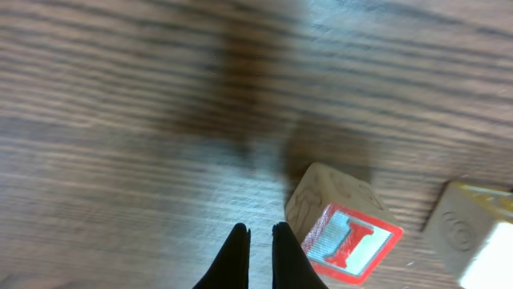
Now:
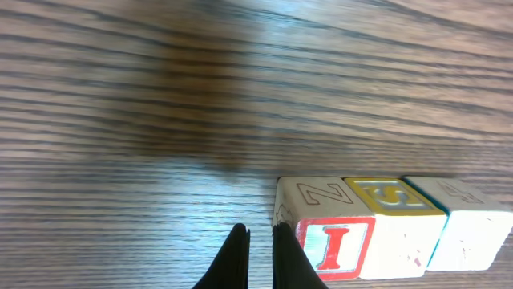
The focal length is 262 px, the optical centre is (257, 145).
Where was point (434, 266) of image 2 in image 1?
out of view
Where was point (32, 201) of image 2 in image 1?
[149, 173]
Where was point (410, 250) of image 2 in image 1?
out of view
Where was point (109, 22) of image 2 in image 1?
[245, 12]
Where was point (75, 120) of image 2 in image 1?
[199, 102]
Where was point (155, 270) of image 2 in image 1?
hidden
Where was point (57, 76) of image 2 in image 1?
[190, 61]
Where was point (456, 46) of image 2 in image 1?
out of view
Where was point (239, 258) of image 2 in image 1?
on the gripper
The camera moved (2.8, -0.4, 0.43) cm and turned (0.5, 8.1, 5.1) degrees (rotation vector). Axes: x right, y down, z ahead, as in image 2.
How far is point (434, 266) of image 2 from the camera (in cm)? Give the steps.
In image 1: out of view, so can't triangulate
Depth by eye ≈ 10.4 cm
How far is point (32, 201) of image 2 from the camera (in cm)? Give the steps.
In image 1: (149, 173)
Lens distortion: small
Corrected for the turn = (149, 173) rotated by (-0.5, -8.1, -5.1) degrees = (106, 189)
Shift in x = 106 − 32 = 74 px
Pixels from centre = 106 − 257 = -151 px
Depth = (focal length × move right − pixels from centre × move ahead) ÷ shift = (262 × 2.8 − (-151) × 0.43) ÷ 74 = (733.6 − (-64.93)) ÷ 74 = 798.53 ÷ 74 = 10.8 cm
